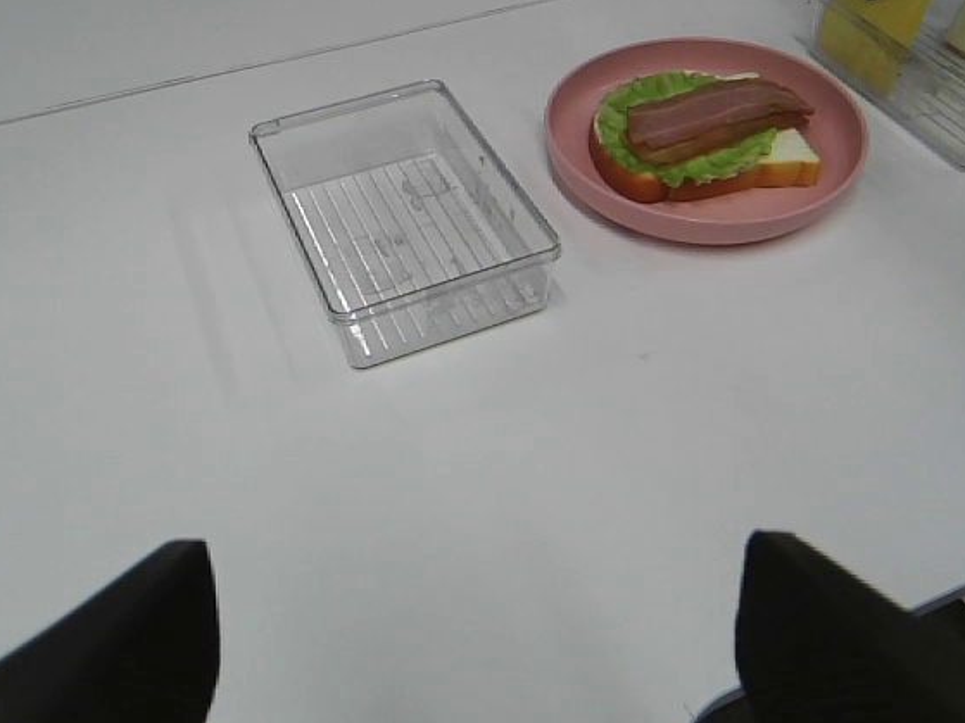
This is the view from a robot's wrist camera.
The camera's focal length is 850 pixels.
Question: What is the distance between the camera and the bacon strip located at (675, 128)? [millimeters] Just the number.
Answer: 551

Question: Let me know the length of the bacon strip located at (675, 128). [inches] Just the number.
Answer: 4.8

